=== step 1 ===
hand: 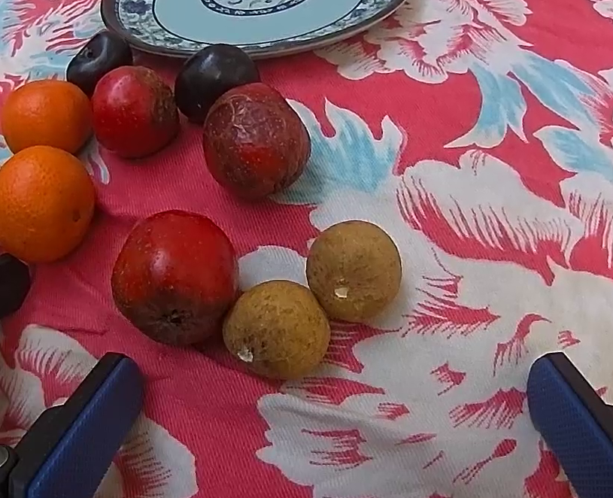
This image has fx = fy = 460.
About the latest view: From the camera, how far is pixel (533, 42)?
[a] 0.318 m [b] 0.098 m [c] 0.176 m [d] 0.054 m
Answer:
c
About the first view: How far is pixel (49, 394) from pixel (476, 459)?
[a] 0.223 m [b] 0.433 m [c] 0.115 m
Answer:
c
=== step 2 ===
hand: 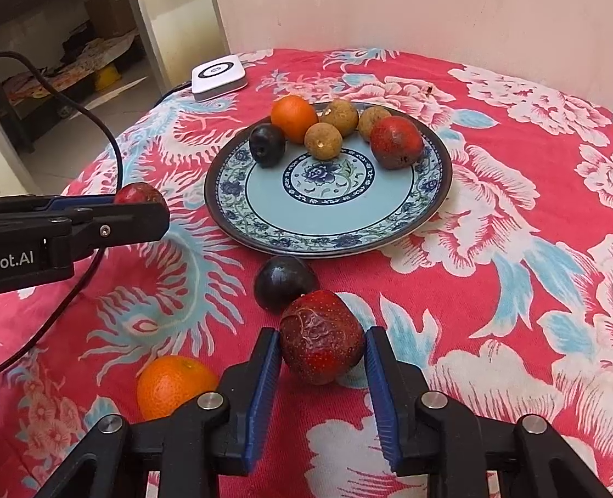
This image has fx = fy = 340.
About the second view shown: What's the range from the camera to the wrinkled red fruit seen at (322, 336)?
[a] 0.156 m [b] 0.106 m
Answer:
b
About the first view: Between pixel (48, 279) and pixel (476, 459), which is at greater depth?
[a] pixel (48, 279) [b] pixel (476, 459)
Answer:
a
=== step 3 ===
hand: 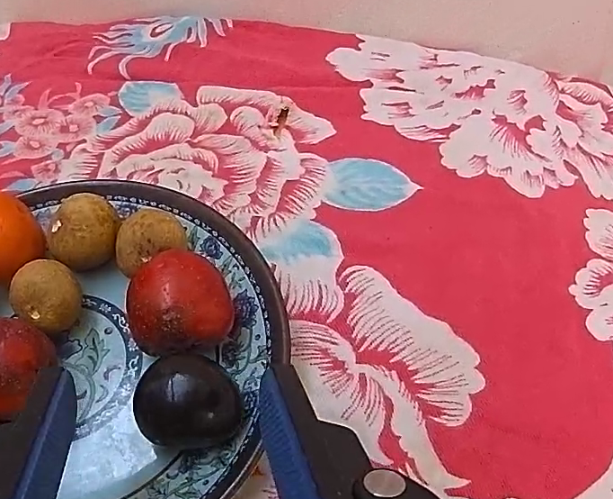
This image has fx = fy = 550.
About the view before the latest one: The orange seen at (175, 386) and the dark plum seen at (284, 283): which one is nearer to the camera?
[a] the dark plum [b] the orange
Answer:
b
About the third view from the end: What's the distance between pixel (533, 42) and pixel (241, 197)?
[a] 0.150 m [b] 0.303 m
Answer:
a
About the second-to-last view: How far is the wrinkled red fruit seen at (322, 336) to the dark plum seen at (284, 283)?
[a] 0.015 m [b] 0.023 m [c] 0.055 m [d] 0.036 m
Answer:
d
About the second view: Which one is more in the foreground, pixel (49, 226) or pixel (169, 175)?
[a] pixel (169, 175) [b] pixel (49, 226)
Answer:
b
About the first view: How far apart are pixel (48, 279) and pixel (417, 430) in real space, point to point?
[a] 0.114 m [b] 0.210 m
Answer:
a
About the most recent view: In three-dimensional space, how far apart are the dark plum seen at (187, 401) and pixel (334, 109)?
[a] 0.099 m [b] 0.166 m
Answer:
b
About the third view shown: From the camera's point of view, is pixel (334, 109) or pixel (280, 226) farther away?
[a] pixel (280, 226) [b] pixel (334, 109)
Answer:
b
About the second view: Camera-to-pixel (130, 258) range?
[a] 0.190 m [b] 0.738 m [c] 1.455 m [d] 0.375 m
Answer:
a
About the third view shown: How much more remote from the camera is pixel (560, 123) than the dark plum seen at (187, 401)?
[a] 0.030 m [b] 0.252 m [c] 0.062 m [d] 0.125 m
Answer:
d
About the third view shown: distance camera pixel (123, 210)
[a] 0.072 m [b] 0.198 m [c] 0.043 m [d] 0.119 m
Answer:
b
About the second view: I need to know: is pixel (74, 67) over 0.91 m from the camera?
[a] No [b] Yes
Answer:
b
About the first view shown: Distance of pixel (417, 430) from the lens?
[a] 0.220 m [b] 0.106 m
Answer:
b
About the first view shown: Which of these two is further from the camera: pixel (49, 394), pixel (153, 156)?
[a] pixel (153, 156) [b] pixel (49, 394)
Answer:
a
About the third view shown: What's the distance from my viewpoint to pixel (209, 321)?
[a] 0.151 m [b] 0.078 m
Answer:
a
